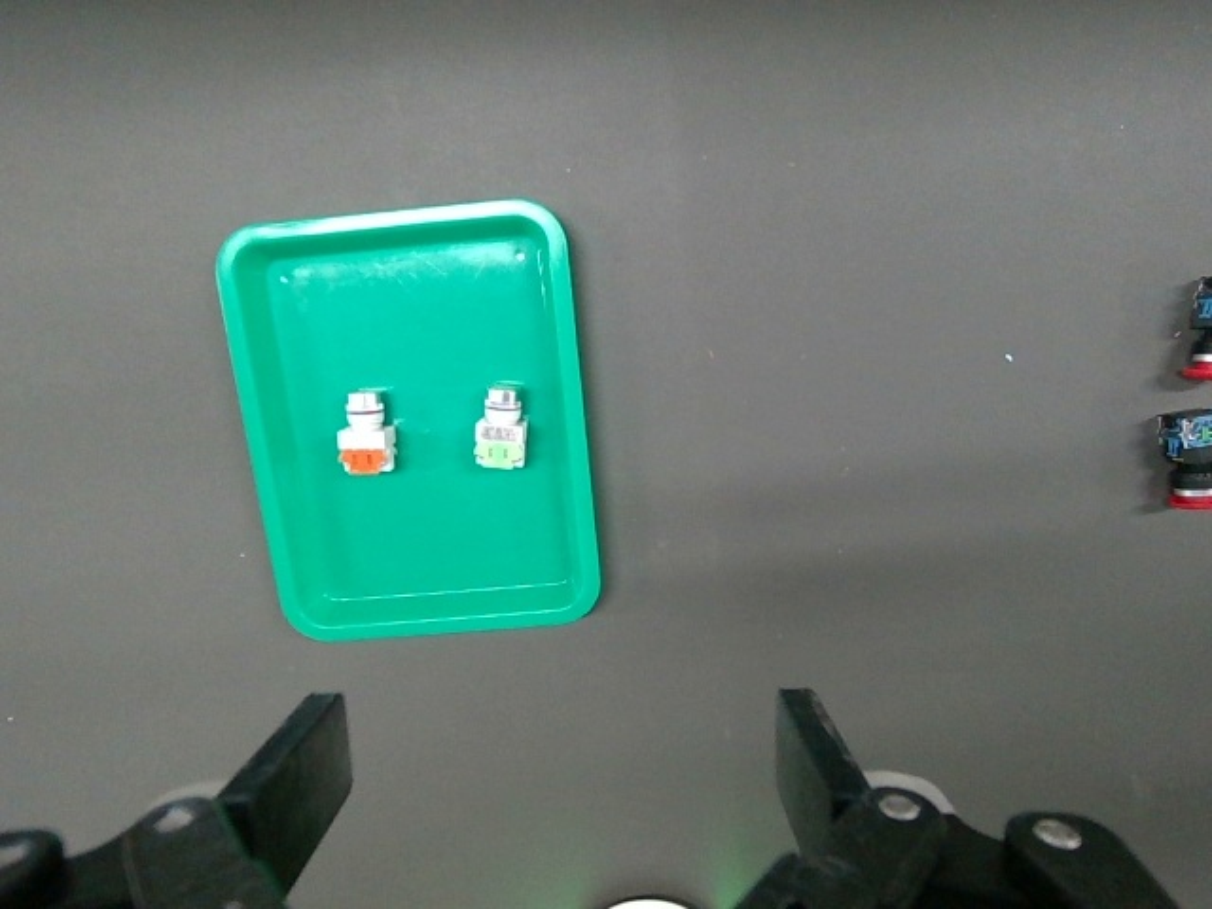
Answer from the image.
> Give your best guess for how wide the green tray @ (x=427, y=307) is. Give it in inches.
10.4
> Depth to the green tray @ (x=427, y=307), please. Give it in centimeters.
57.3
